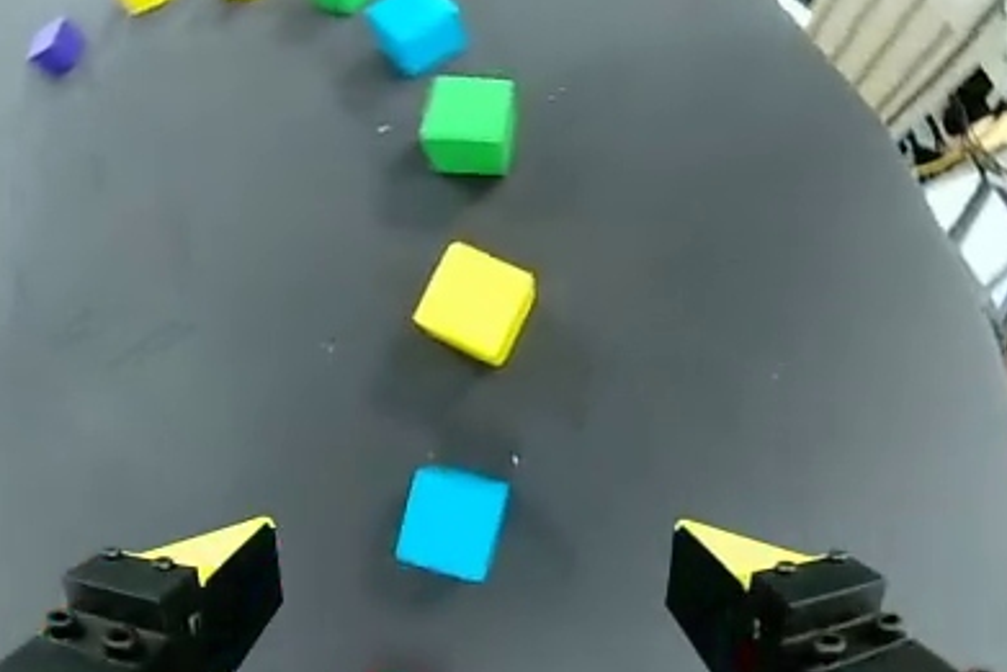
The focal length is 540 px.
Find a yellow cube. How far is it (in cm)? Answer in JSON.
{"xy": [475, 307], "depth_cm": 17.7}
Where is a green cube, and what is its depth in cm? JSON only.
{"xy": [467, 127], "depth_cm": 19.1}
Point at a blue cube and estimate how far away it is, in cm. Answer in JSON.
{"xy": [415, 16], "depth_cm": 20.6}
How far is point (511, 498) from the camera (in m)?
0.193
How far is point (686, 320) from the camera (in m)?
0.197
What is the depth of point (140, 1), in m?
0.268
